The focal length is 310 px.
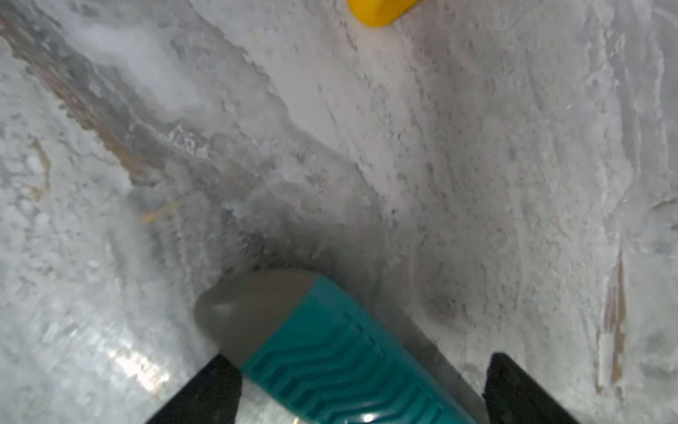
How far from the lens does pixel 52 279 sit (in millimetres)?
93

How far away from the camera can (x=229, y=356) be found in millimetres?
87

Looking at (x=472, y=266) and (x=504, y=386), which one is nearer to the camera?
(x=504, y=386)

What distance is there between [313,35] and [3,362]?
0.121 meters

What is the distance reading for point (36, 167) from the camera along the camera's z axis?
92 millimetres

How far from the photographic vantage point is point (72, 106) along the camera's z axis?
0.301 feet

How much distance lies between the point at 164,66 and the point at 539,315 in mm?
146

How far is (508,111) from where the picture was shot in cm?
10.5

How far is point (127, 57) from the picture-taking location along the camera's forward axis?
0.092 metres

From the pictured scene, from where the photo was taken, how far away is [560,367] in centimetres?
11.2

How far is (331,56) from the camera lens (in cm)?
9.8

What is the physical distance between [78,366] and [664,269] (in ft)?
0.672

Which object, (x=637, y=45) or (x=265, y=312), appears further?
(x=637, y=45)

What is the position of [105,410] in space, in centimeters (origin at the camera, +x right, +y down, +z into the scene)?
(-6.5, 5.2, 9.6)

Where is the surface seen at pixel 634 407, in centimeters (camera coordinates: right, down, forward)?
(11.7, 7.3, 11.7)

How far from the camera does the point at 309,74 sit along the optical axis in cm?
9.8

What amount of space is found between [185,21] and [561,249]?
144mm

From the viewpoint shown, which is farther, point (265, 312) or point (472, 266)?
point (472, 266)

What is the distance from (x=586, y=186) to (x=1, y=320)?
188 mm

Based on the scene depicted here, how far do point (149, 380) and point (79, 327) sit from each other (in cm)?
2.4

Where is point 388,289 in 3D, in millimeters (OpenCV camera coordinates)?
(17, 24, 104)
